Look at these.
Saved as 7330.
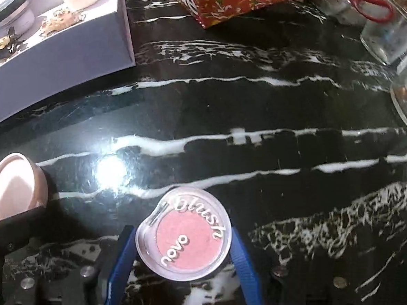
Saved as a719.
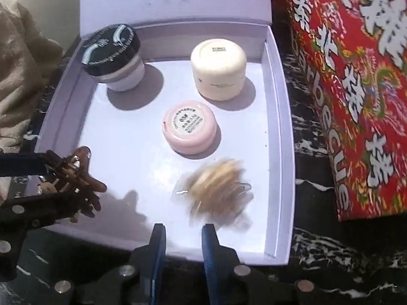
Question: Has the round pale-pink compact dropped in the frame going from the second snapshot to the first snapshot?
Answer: yes

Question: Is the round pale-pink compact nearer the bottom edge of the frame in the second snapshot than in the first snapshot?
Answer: no

